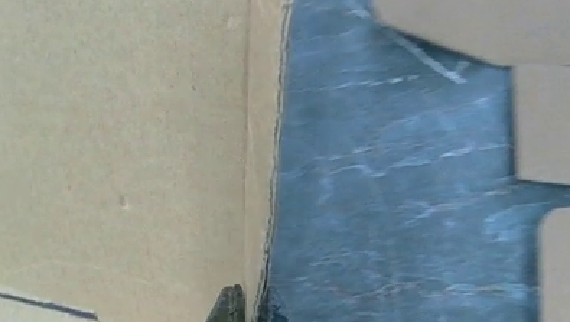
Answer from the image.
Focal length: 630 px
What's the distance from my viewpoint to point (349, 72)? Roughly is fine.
29 centimeters
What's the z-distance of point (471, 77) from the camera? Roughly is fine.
28 centimeters
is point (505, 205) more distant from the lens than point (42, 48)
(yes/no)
Yes
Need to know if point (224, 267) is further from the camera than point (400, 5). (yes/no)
No
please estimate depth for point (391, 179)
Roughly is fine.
26 centimeters
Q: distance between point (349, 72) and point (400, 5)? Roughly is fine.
4 centimeters
